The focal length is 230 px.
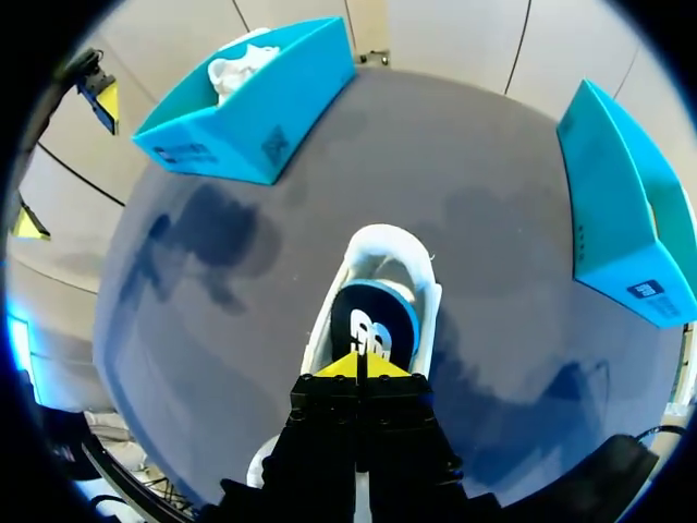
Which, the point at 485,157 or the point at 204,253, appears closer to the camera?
the point at 485,157

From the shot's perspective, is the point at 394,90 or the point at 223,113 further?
the point at 394,90

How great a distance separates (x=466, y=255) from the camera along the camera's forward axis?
22.2 centimetres

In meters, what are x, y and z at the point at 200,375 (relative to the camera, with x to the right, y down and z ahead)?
(-0.219, 0.145, 0.227)

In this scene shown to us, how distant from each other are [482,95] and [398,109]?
7.04 inches

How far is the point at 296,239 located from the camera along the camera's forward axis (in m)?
0.253

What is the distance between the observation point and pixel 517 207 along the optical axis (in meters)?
0.227

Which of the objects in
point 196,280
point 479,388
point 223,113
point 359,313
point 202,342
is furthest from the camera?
point 196,280

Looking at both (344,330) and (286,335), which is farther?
(286,335)

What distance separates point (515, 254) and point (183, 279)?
44.3 centimetres

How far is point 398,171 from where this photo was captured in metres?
0.258

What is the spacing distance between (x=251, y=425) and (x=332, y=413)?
23.0 cm

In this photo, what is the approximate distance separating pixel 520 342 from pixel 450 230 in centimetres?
14.4

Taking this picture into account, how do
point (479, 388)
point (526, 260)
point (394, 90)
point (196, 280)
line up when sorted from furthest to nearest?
1. point (394, 90)
2. point (196, 280)
3. point (526, 260)
4. point (479, 388)

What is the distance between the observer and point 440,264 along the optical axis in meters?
0.224

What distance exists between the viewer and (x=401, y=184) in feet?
0.831

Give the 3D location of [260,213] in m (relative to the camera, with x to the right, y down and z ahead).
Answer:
(-0.133, -0.071, 0.270)

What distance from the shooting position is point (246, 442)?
19.7 cm

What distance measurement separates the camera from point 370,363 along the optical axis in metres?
0.097

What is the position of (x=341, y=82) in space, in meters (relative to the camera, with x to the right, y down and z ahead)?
(-0.039, -0.330, 0.308)

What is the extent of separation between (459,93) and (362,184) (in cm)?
27.2

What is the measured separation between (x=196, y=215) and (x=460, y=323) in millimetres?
399

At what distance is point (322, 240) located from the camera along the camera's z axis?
248 millimetres
